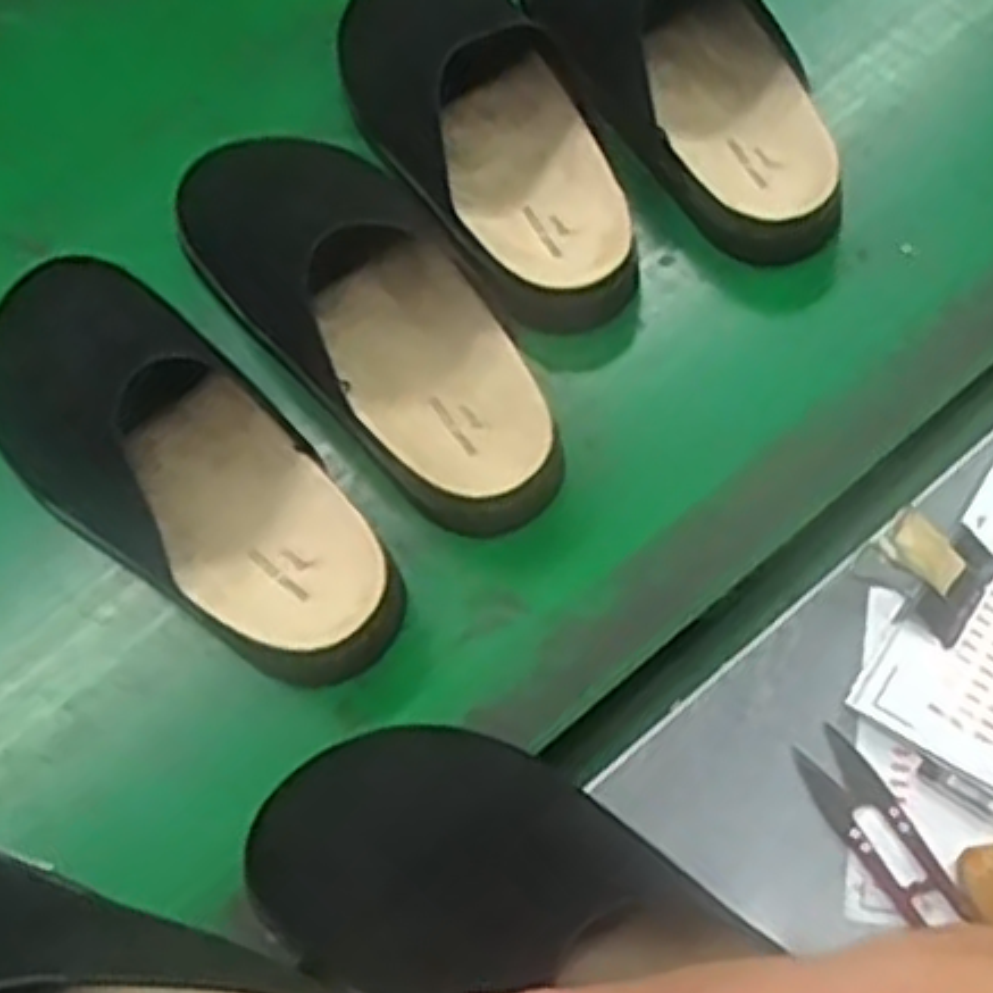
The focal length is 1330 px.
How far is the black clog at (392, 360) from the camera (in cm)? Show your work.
Endpoints: (214, 148), (554, 498)
Actual span ≈ 24.6 cm
Apparent span = √((554 - 214)² + (498 - 148)²) = 488 px
Distance from the camera = focal length × actual span / apparent span = 1330 × 24.6 / 488 = 67.0 cm
